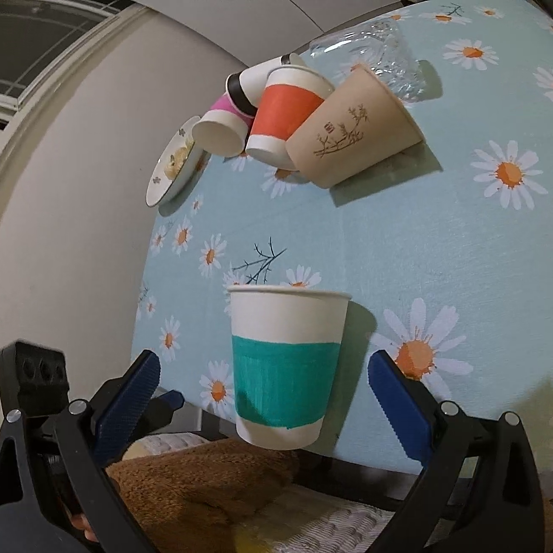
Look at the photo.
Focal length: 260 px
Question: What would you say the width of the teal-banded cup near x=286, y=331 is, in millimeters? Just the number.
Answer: 59

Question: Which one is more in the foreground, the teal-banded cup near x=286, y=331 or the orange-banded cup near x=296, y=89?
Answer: teal-banded cup

